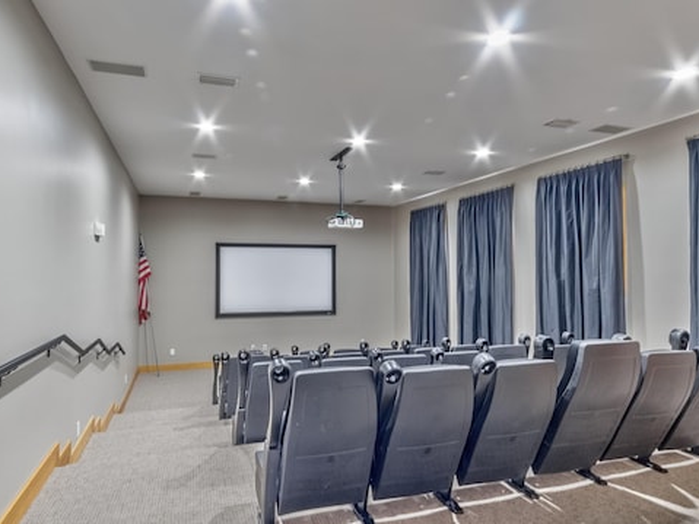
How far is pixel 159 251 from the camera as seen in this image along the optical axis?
8439mm

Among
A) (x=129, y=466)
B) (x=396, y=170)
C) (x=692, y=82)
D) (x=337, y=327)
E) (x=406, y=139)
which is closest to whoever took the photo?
(x=129, y=466)

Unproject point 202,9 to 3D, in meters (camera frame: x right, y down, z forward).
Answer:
(-0.89, -1.51, 2.64)

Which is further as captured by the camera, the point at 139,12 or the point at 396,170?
the point at 396,170

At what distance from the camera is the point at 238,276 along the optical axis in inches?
353

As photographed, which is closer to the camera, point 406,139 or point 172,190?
point 406,139

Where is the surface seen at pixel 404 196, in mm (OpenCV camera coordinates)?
(1090, -1320, 9144)

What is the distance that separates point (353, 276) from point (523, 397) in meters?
7.44

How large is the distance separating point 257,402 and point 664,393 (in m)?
2.81

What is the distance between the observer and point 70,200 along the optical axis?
3.35 metres

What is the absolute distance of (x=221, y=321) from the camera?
8789mm

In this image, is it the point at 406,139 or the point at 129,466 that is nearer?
the point at 129,466

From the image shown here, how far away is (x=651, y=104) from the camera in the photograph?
14.7 feet

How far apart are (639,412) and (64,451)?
13.2ft

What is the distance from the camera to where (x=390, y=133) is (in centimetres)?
511

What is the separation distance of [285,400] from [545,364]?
1.46 metres

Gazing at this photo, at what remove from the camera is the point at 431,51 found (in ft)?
10.8

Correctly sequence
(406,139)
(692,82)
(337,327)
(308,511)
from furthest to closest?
(337,327) → (406,139) → (692,82) → (308,511)

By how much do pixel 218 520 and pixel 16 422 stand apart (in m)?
1.24

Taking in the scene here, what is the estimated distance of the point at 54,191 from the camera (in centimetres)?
296

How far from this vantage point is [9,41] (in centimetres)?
225

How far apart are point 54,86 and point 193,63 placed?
38.1 inches

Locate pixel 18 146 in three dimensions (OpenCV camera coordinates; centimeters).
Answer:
(-181, -63, 234)
